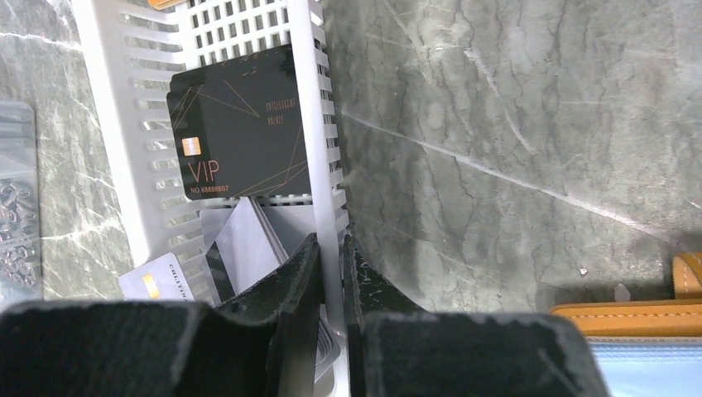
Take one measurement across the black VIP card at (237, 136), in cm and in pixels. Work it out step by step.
True size ~ 6.2 cm
Opposite edges: (227, 60), (245, 195)
Size in pixels = sqrt((245 - 227)**2 + (195 - 60)**2) = 136 px
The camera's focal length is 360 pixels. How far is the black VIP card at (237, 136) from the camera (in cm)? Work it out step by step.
Distance = focal length * true size / size in pixels = 360 * 6.2 / 136 = 16.4 cm
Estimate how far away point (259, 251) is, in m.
0.163
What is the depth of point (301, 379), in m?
0.077
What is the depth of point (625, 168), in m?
0.126
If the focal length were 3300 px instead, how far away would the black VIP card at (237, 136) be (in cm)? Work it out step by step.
Distance = focal length * true size / size in pixels = 3300 * 6.2 / 136 = 150.4 cm
